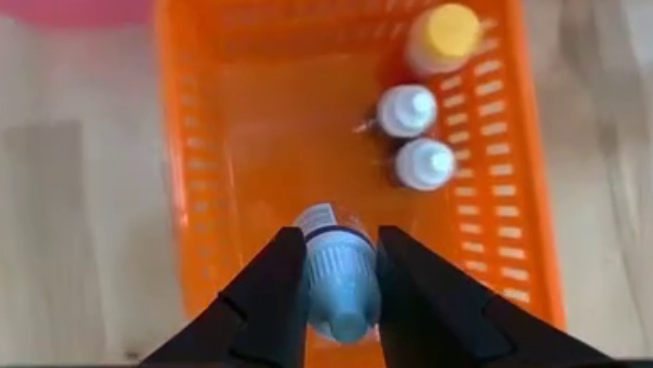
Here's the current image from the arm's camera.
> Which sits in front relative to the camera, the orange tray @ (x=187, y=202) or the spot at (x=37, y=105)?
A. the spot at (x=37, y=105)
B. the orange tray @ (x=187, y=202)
B.
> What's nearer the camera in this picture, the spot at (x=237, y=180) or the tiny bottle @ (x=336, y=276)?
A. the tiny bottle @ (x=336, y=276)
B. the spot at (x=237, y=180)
A.
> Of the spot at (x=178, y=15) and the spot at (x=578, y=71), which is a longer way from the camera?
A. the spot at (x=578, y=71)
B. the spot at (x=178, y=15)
A.
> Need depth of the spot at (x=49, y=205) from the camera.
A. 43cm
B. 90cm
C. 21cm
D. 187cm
C.
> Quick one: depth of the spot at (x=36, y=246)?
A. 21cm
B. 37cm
A.
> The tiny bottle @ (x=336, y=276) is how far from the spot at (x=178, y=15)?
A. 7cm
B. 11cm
B.
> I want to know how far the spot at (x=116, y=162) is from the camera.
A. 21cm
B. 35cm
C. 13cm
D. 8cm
A.
